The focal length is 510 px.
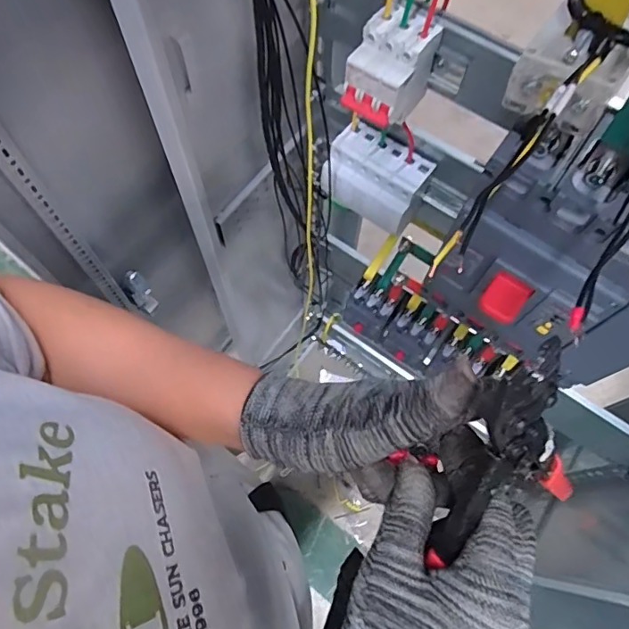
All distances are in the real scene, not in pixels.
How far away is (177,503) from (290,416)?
6.9 cm

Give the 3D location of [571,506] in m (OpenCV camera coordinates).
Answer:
(0.506, 0.378, 1.012)

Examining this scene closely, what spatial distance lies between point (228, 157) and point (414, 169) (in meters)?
0.205

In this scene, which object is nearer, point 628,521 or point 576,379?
point 576,379

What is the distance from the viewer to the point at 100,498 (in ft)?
0.687

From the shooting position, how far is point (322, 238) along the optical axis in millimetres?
871

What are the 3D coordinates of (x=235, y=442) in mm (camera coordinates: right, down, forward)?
(-45, 73, 295)

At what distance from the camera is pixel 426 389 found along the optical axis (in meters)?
0.244

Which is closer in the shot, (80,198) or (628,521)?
(80,198)

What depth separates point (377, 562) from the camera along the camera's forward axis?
0.244 m

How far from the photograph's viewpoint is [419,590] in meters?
0.233

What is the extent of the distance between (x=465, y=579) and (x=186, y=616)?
0.122 meters

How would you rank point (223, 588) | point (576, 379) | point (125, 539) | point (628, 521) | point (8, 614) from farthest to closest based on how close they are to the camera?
point (628, 521)
point (576, 379)
point (223, 588)
point (125, 539)
point (8, 614)

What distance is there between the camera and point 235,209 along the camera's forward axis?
2.078 ft

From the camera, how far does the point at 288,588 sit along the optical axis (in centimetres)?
37.8

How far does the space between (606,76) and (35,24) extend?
389 millimetres

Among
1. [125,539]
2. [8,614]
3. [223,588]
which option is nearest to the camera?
[8,614]

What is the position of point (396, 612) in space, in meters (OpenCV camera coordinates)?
(0.037, 0.133, 0.230)

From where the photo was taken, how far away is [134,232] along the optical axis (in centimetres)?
66.0

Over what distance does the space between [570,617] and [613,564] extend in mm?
170

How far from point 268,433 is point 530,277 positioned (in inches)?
11.28

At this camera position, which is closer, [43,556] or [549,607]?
[43,556]

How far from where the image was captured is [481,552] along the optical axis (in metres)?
0.231
